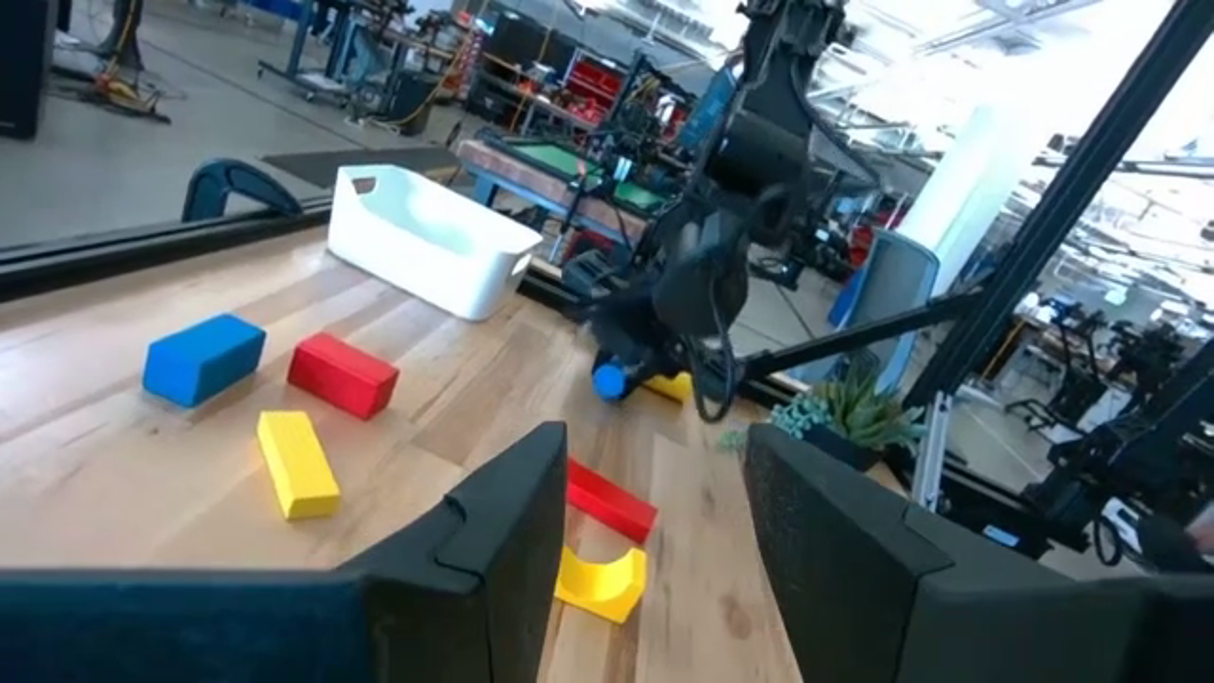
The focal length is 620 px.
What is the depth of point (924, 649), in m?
0.059
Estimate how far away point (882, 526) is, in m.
0.070
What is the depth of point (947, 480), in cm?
79.3
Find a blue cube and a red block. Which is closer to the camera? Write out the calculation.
Blue cube: pixel (203, 357), depth ≈ 34.1 cm
Red block: pixel (338, 372), depth ≈ 39.4 cm
Compare the depths: 34.1 < 39.4
Closer: blue cube
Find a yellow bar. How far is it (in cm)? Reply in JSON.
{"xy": [306, 484], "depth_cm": 31.3}
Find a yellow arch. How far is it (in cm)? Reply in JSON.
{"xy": [600, 589], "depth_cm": 34.3}
